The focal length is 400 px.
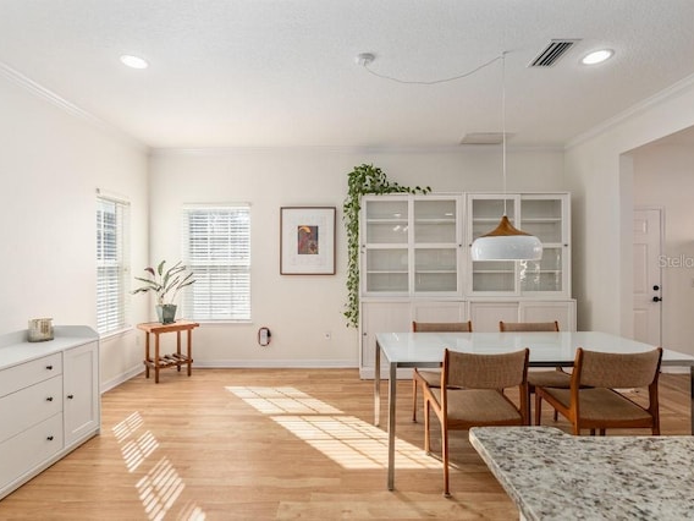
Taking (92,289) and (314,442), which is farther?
(92,289)

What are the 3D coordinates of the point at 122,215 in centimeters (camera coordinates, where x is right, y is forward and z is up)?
(-252, 446, 50)

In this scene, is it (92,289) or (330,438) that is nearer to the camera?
(330,438)

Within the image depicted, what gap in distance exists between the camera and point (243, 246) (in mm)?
5066

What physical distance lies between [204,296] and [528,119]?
4.21 metres

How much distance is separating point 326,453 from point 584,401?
1686mm

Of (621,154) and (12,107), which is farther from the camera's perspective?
(621,154)

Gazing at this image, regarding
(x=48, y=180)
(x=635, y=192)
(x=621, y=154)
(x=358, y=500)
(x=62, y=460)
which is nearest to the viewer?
(x=358, y=500)

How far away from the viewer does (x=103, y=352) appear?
4013 millimetres

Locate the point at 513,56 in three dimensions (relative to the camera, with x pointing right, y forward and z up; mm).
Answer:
(1158, 2809, 1414)

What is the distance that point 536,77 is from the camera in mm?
3145

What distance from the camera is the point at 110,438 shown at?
9.81 ft

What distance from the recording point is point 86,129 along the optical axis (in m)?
3.78

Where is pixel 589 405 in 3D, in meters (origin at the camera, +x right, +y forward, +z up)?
(1.46, 2.44, -0.87)

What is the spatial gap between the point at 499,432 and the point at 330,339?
4087 mm

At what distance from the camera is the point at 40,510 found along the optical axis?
6.96 feet

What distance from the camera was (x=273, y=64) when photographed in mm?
2838

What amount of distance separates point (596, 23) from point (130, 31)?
2.81m

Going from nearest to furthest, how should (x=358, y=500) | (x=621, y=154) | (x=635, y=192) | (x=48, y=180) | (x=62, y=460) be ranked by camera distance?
(x=358, y=500), (x=62, y=460), (x=48, y=180), (x=621, y=154), (x=635, y=192)

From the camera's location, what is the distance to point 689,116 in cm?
327

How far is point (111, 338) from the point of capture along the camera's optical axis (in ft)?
13.7

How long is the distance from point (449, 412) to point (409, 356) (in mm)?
378

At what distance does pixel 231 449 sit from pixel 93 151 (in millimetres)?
3112
